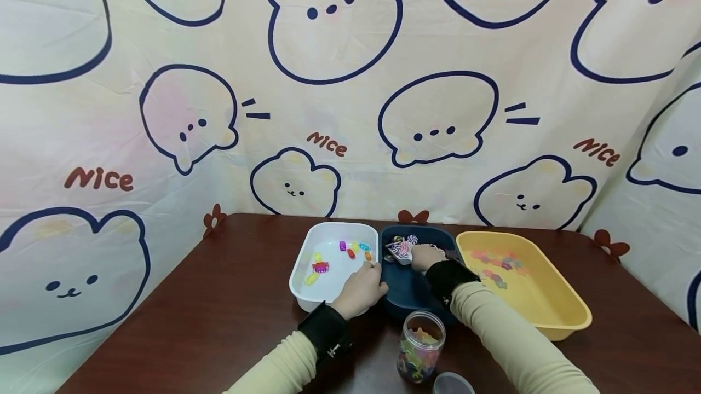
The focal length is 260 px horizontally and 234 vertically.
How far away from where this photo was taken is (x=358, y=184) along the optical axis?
74.5 centimetres

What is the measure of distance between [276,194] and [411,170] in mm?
394

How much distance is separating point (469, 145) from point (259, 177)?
57.3 centimetres

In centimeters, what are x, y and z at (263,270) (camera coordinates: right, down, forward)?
(-17.7, 18.5, 60.4)

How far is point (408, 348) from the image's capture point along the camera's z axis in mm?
373

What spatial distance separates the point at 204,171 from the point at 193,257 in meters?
0.24

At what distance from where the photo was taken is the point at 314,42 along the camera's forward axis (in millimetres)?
574

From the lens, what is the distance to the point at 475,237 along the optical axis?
0.62 m

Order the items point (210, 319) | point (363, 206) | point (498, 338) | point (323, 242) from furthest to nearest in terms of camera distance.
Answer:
point (363, 206) > point (323, 242) > point (210, 319) > point (498, 338)

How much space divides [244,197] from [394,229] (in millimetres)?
455

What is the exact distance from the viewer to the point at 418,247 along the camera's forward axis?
1.645ft

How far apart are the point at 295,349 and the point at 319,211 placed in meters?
0.48

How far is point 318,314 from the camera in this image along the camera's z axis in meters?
0.36

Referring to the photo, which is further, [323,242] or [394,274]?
[323,242]

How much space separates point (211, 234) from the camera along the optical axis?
0.74 meters

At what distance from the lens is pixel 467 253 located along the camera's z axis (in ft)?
2.06

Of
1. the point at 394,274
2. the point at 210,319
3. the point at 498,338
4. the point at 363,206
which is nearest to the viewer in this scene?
the point at 498,338

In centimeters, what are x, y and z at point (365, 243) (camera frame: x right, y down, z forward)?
(6.6, 12.9, 66.6)

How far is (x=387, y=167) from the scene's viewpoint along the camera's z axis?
2.355ft

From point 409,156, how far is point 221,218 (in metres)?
0.58

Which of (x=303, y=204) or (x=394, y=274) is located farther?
(x=303, y=204)

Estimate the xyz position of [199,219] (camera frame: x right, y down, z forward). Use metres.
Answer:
(-0.368, 0.061, 0.682)
